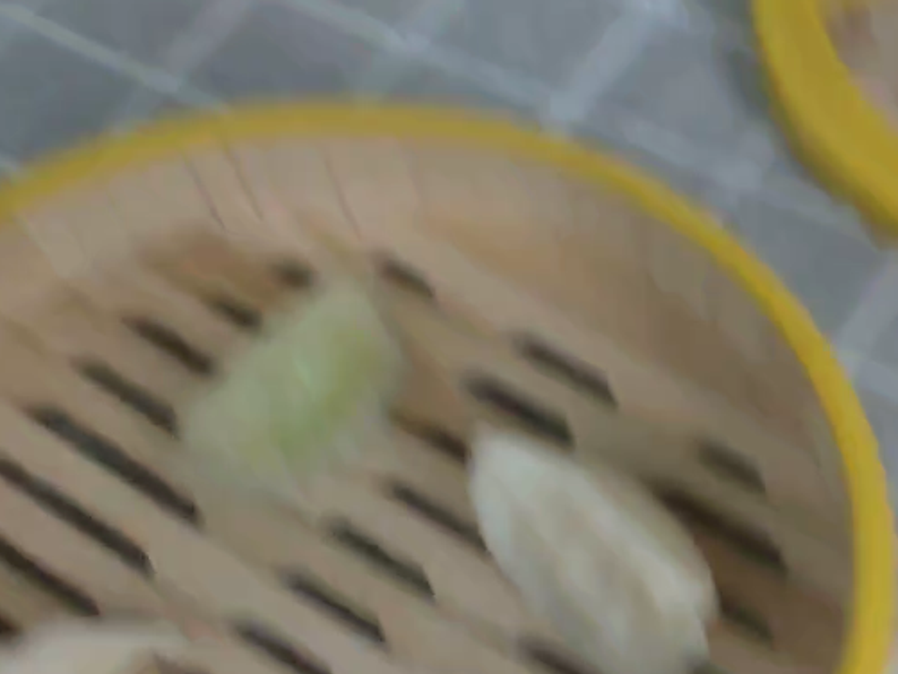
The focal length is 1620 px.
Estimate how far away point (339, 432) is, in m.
0.330
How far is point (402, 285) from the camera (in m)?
0.340
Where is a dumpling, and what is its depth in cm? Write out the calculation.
Location: (594, 551)
Edge pixels: (478, 439), (700, 660)
Apparent size = sqrt((700 - 478)^2 + (660 - 439)^2) = 313 px
Actual size ≈ 6.0 cm
Distance from the camera = focal length * actual size / apparent size = 1620 * 6.0 / 313 = 31.1 cm
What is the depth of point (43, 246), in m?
0.320
